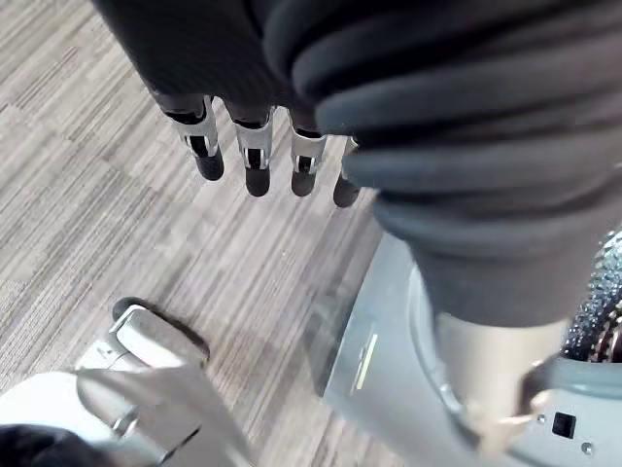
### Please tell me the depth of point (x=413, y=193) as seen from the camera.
8.2 centimeters

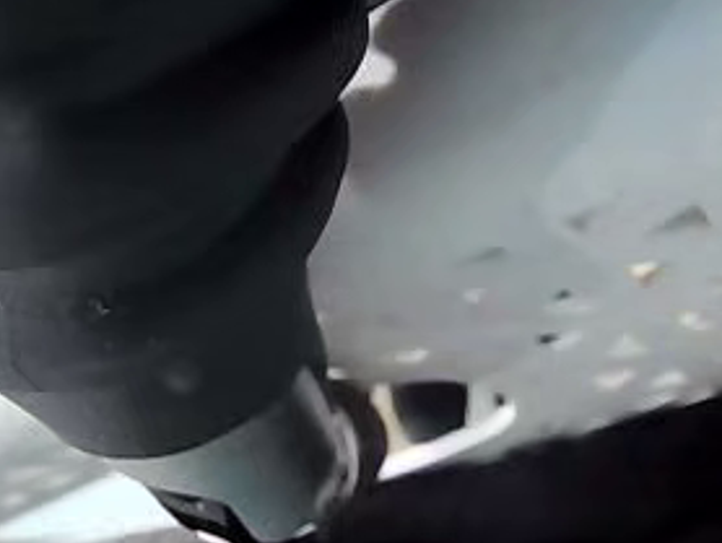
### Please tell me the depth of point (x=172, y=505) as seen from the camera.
9.9 centimeters

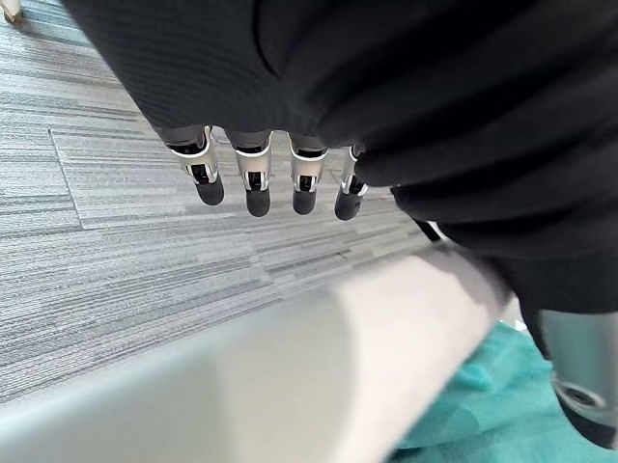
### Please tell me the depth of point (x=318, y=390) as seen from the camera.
6.5 centimeters

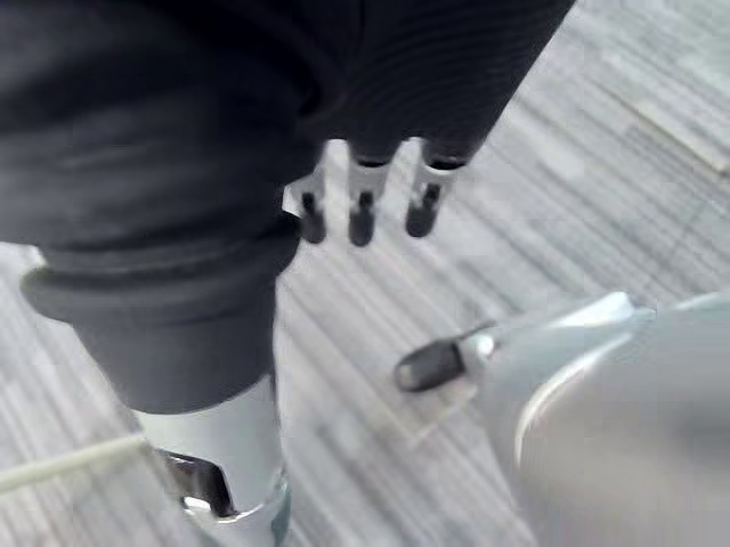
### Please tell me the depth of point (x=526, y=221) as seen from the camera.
59.0 centimeters

